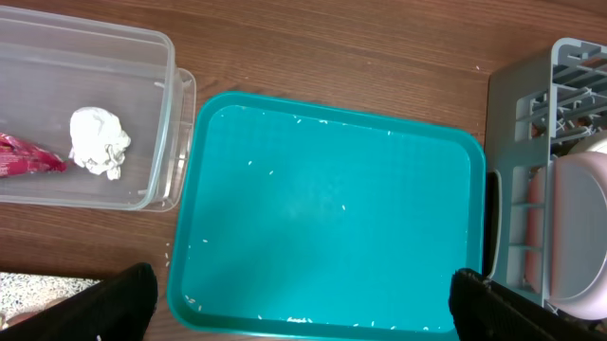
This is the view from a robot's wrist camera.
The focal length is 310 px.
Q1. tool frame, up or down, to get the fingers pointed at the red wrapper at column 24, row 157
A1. In the gripper's own frame, pointing straight at the red wrapper at column 24, row 157 requires the gripper to move down.

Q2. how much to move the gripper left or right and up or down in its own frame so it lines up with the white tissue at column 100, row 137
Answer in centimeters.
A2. The gripper should go 23.4 centimeters to the left and 4.7 centimeters down.

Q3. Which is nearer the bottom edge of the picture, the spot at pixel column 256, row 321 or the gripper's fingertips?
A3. The spot at pixel column 256, row 321 is closer to the bottom edge than the gripper's fingertips.

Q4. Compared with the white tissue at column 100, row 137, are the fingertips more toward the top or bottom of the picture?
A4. The fingertips are nearer the bottom of the picture than the white tissue at column 100, row 137.

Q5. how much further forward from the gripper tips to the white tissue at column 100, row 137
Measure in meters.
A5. Around 0.260 meters forward.

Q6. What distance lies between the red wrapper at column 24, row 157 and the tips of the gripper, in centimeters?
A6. Estimated at 40.4 centimeters.

